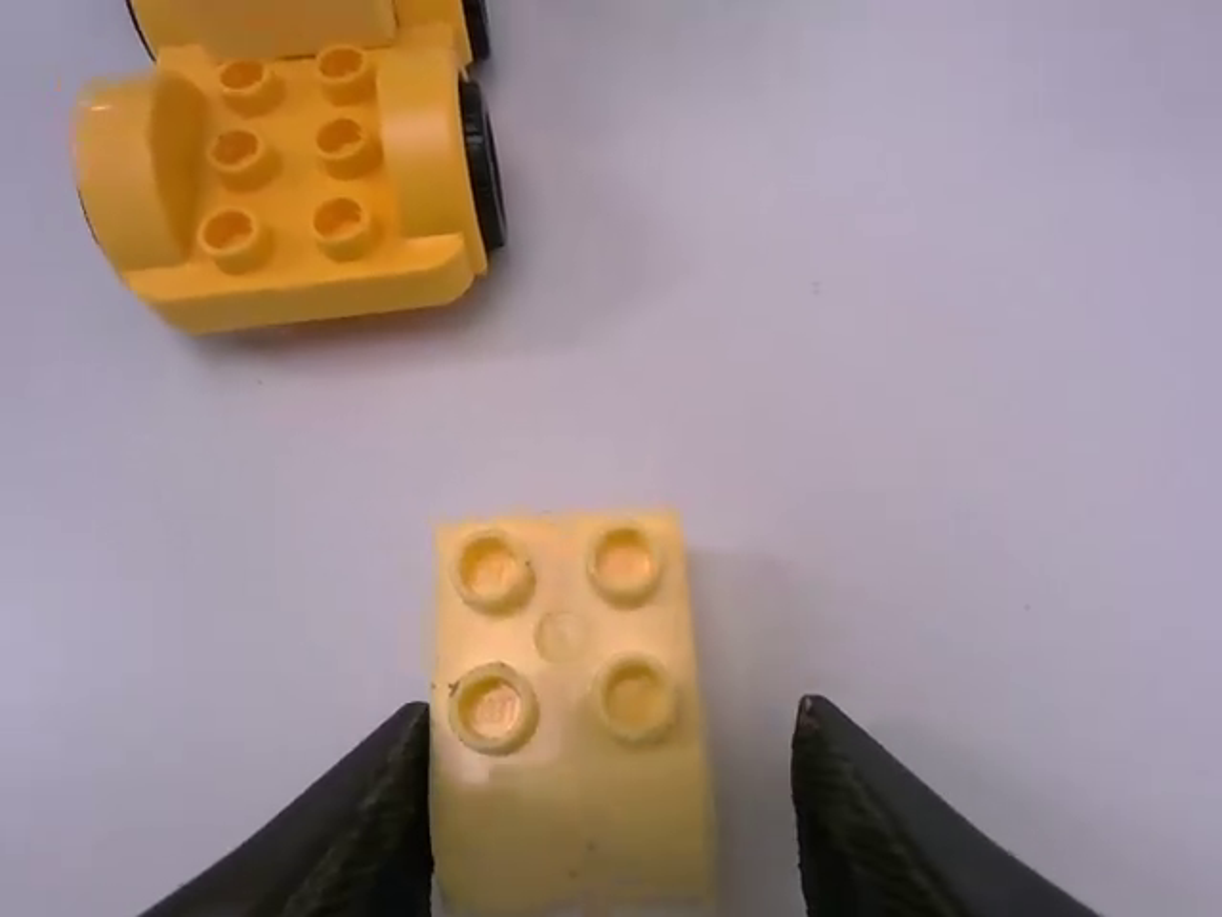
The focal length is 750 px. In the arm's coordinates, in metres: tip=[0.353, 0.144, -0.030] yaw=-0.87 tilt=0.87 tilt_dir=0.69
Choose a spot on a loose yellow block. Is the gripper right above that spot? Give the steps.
Loose yellow block: at (573, 822)
Where the gripper would land: (618, 742)
Error right in the image ≈ -0.005 m
Error up in the image ≈ -0.009 m
Image right, in the arm's axes = (cos(yaw), sin(yaw)) = (cos(-0.87), sin(-0.87)) = (0.645, -0.764)
Image up, in the arm's axes = (-sin(yaw), cos(yaw)) = (0.764, 0.645)
Move = error right × image right + error up × image up = -0.005 × (0.645, -0.764) + (-0.009) × (0.764, 0.645) = (-0.010, -0.002) m
New position = tip + move = (0.353, 0.144) + (-0.010, -0.002) = (0.343, 0.142) m
Distance to move = √((-0.010)² + (-0.002)²) = 0.010 m
Lined up (within 0.02 m)? 0.010 < 0.02, so yes
